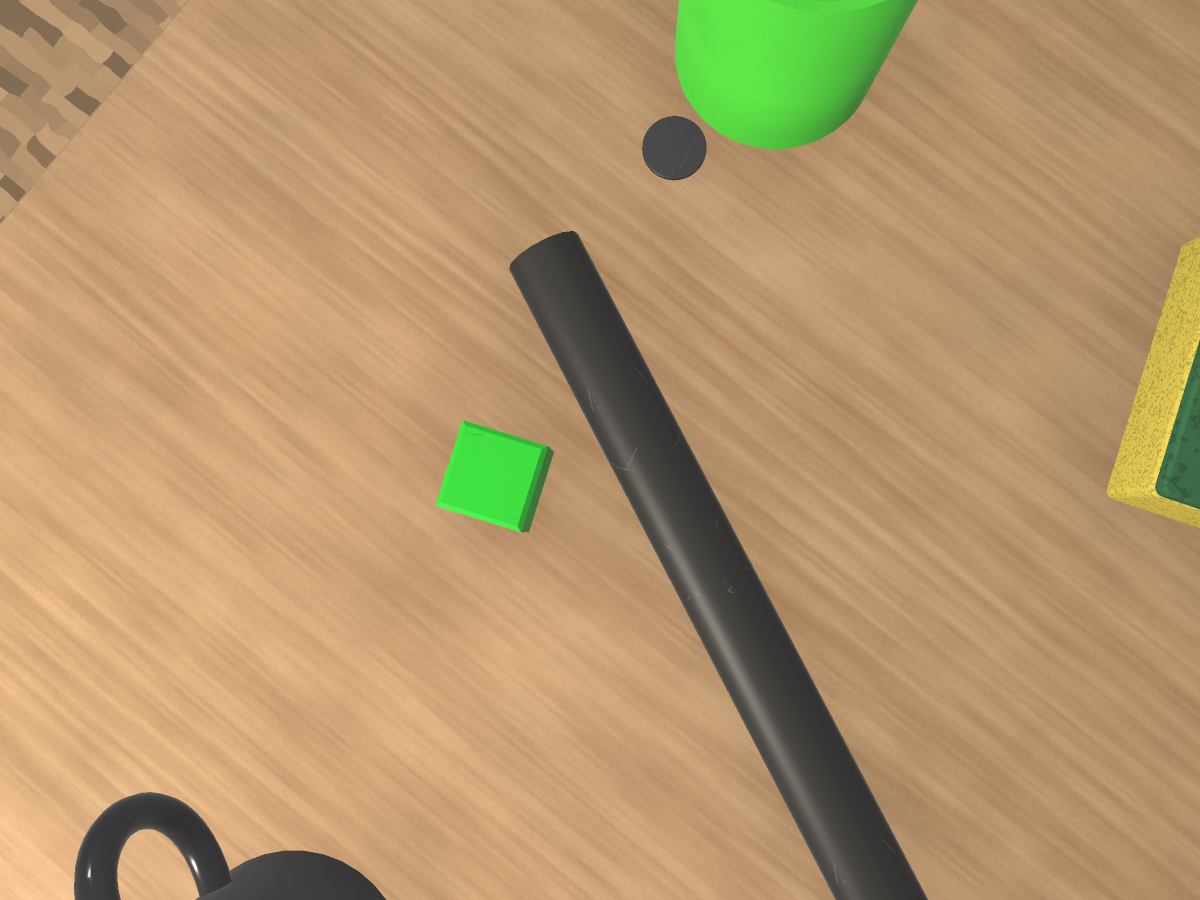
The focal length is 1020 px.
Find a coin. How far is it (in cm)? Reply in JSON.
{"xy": [674, 148], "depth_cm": 34.0}
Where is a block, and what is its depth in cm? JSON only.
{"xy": [495, 477], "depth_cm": 30.8}
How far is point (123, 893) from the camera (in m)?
0.329
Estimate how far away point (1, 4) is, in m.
1.026
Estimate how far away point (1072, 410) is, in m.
0.331
